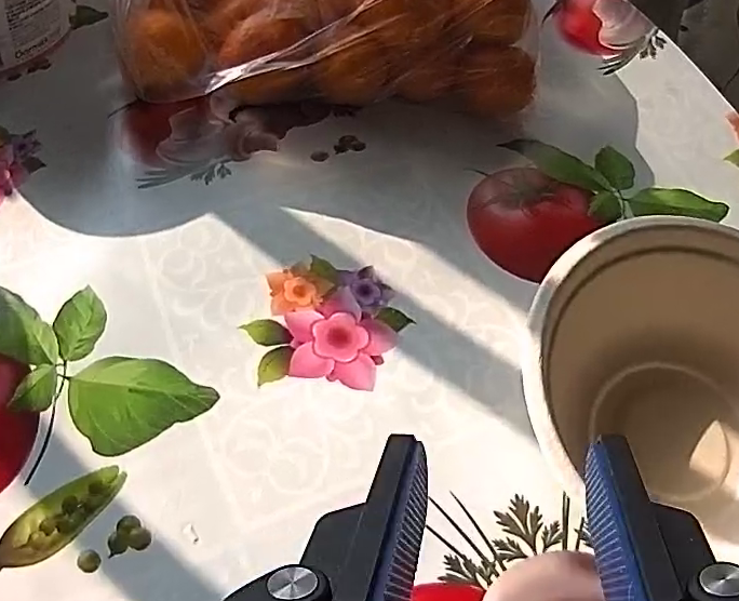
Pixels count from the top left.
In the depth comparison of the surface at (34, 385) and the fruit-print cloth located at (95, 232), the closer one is the surface at (34, 385).
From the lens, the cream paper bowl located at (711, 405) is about 8.6 inches away.
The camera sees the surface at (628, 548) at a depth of 3.2 inches.
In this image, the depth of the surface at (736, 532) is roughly 7.3 inches.
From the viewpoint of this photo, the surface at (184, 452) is 8.0 inches away.
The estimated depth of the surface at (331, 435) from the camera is 8.3 inches.
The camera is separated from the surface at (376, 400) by 8.7 inches.
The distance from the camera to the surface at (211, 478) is 7.9 inches.
